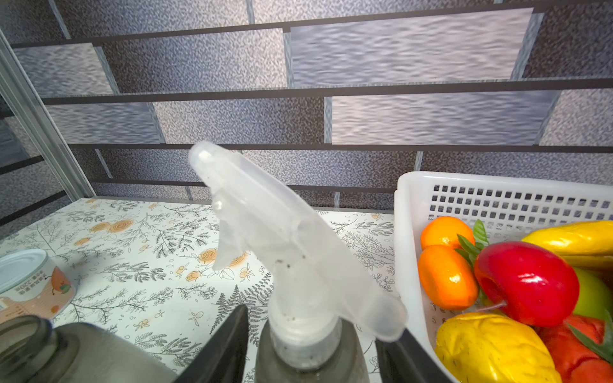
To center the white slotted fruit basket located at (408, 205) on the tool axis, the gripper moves 110 millimeters to the right and 32 millimeters down.
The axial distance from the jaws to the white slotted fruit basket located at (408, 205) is 150 millimeters.
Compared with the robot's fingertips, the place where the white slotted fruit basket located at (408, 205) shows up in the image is higher.
